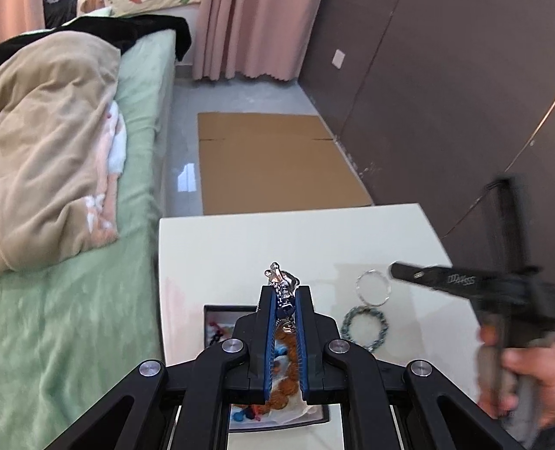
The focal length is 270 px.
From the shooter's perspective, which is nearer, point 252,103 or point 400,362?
point 400,362

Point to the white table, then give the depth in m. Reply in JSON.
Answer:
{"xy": [282, 236], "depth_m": 0.363}

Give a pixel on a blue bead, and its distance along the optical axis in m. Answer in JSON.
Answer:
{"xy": [285, 309], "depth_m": 0.118}

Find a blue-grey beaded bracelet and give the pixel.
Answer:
(365,328)

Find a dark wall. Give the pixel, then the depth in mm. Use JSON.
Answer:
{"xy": [477, 97], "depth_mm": 552}

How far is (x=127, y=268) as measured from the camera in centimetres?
29.2

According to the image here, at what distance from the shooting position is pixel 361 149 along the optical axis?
114.5 cm

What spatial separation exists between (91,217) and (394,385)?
1.153ft

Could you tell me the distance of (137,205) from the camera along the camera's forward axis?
13.97 inches

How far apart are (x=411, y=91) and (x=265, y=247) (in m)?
0.853

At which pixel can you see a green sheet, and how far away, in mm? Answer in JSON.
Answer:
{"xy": [64, 314], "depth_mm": 230}

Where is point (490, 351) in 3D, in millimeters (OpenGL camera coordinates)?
(174, -104, -149)

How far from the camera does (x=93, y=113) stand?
1.261 feet

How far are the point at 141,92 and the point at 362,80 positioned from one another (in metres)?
0.947

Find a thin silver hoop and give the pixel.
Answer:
(373,289)

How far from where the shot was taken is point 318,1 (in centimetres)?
115.9

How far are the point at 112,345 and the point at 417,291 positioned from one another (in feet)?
1.337

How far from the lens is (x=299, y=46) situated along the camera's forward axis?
1376mm

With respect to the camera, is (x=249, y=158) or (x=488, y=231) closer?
(x=488, y=231)

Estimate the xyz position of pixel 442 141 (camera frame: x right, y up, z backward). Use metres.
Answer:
(0.534, 0.270, -0.718)

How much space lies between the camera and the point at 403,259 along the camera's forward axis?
379 mm

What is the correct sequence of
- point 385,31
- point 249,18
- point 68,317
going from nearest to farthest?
point 68,317 < point 385,31 < point 249,18

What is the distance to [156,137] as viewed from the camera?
512mm
